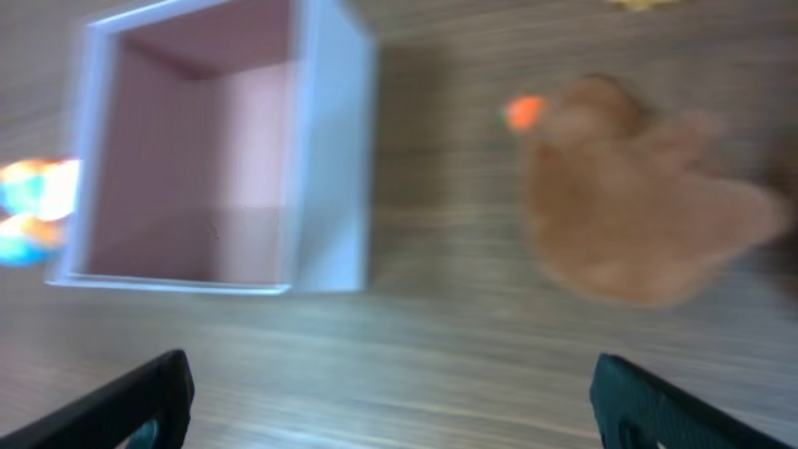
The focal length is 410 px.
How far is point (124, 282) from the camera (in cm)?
25.0
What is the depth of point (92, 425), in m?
0.07
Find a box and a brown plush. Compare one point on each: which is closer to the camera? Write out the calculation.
Box: at (226, 107), depth ≈ 35.8 cm
Brown plush: at (644, 220), depth ≈ 16.4 cm
Compare the depths: 16.4 < 35.8
Closer to the camera: brown plush
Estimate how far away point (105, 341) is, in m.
0.37
